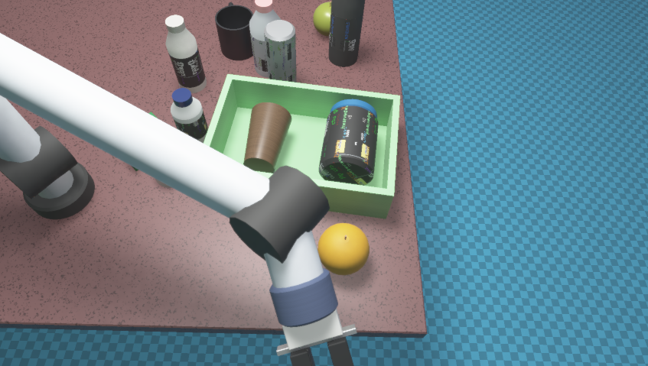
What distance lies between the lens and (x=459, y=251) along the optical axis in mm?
1347

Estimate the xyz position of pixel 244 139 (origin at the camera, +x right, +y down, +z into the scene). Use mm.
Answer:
(-141, -77, 790)

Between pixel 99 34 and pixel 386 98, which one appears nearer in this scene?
pixel 386 98

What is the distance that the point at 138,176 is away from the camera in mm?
745

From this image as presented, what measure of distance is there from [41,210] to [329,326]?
1.605 ft

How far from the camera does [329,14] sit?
0.891 meters

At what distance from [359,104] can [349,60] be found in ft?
0.627

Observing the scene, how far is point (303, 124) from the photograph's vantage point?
2.663ft

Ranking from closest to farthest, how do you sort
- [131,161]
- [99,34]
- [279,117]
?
[131,161]
[279,117]
[99,34]

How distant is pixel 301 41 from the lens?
36.67 inches

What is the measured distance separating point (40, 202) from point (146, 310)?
23.8 cm

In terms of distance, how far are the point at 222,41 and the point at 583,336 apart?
120.4 centimetres

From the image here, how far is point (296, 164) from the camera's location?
76.6cm

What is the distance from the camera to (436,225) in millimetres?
1392

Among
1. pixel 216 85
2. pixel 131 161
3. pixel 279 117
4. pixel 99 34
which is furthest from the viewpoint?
pixel 99 34

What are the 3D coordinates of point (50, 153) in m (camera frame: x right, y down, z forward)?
(-0.383, -0.042, 0.624)

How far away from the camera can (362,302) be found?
0.647 metres

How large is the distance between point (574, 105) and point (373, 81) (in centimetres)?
116.4

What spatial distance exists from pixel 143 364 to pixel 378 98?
91.7cm

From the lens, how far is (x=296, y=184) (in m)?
0.453

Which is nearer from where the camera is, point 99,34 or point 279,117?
point 279,117

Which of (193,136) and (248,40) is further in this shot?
(248,40)

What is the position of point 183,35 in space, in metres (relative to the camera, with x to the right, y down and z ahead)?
(-0.236, -0.248, 0.749)
